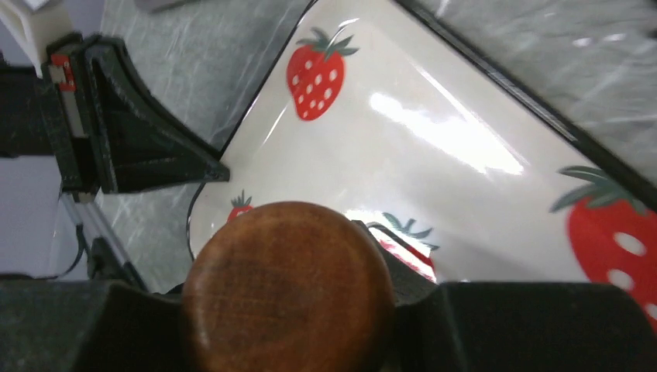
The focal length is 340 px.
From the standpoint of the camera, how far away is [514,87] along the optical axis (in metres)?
0.158

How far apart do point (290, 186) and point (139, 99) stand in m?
0.116

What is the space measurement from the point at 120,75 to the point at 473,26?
209mm

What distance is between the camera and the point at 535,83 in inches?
6.05

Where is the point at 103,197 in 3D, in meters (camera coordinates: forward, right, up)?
(0.481, -0.334, -0.019)

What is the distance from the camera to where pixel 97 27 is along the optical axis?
0.503 m

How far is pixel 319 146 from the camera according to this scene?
23.0 centimetres

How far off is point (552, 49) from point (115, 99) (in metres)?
0.245

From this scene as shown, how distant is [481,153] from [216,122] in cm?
23.4

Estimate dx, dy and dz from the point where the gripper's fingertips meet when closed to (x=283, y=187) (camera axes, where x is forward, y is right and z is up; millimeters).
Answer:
(100, -32, 16)

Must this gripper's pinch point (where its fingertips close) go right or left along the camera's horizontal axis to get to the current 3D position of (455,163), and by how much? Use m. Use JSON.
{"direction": "right", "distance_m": 0.068}

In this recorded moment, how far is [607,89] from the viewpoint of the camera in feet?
0.452

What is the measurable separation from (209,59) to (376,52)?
7.31 inches

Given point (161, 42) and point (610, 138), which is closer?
point (610, 138)

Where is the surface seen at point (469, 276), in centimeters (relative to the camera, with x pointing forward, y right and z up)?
(17.0, 6.8, -4.7)

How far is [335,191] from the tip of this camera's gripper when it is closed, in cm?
7.3

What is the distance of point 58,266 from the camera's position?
1.966 ft

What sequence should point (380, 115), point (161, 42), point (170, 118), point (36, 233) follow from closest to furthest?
1. point (380, 115)
2. point (170, 118)
3. point (161, 42)
4. point (36, 233)

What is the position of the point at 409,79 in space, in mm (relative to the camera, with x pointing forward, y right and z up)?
(190, 42, 59)

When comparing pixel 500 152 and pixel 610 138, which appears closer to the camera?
pixel 610 138

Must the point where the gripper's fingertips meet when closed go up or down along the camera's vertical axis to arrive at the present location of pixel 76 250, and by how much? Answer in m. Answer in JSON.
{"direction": "down", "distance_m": 0.089}

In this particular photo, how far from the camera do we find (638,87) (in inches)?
5.20

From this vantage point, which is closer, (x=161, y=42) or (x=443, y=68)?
(x=443, y=68)

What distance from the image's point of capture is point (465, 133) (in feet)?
0.560

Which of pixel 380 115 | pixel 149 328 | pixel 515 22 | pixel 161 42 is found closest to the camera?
pixel 149 328

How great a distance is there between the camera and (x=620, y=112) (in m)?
0.135

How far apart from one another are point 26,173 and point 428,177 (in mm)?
668
